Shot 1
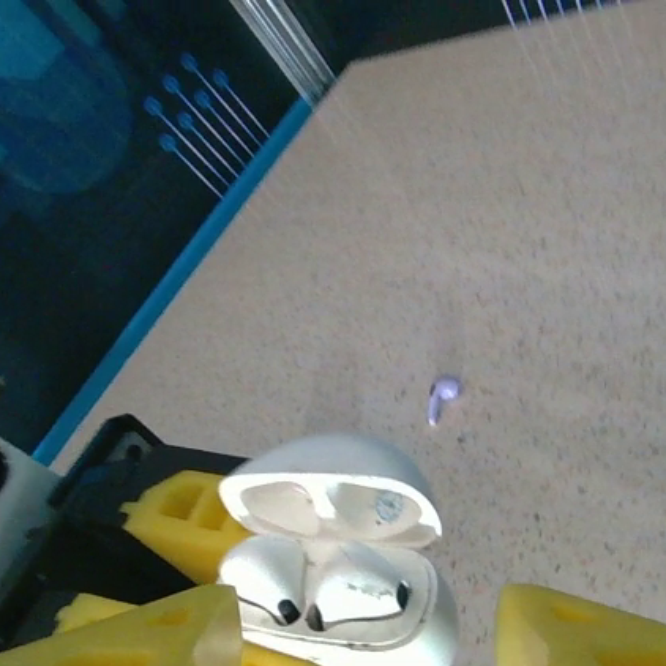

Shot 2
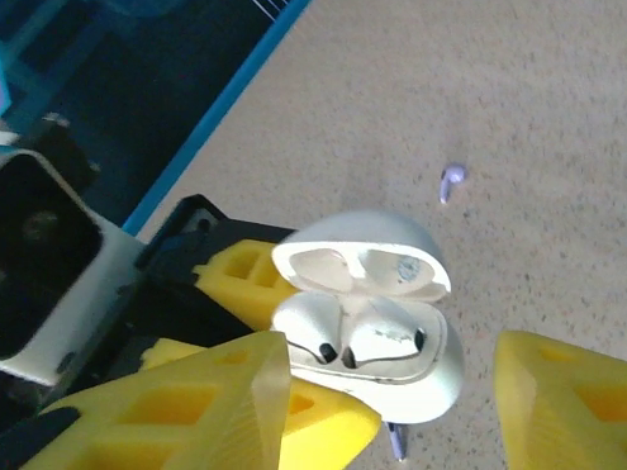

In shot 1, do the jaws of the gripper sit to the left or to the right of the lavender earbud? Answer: left
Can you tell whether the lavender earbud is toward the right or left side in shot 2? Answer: right
